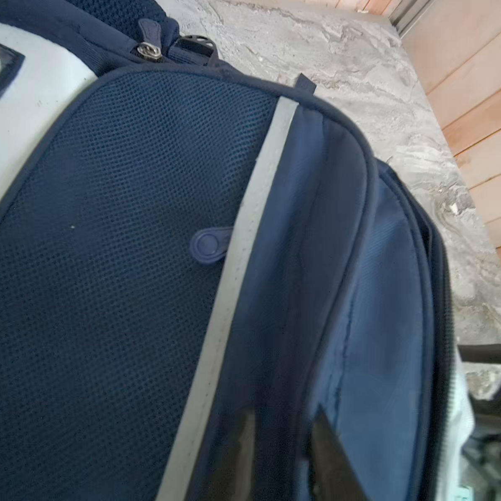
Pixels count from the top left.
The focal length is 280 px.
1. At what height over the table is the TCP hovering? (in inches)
5.3
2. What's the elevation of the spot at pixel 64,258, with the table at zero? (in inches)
3.6
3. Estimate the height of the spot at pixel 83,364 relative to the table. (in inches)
3.8
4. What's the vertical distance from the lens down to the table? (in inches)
8.9
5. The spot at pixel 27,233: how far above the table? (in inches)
3.4
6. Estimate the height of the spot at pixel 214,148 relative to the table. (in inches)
4.2
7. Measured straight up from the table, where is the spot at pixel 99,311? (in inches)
3.8
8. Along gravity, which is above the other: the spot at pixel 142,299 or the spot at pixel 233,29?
spot at pixel 142,299
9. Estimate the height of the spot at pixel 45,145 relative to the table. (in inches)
3.4
